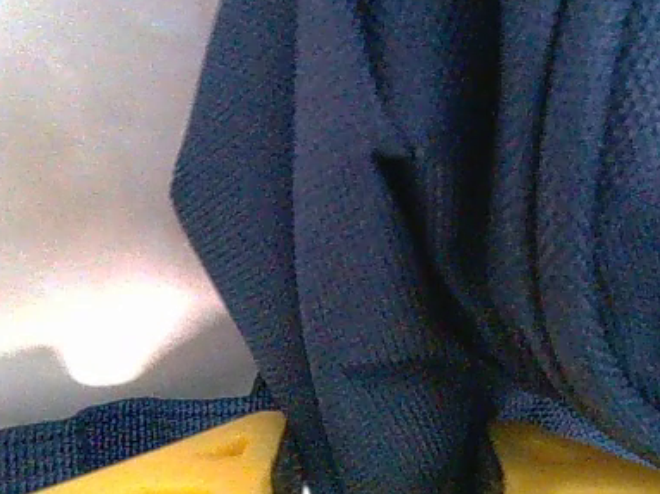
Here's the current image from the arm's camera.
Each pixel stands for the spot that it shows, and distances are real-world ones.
est. distance the spot at (174, 303) to the spot at (211, 455): 4.6 cm
range to the spot at (211, 455): 8.1 cm
distance camera to the spot at (2, 154): 10.2 cm
the spot at (174, 303) distance from lens: 12.2 cm
range to the spot at (452, 482): 8.1 cm
the spot at (2, 154) to the spot at (428, 296) dist: 6.8 cm
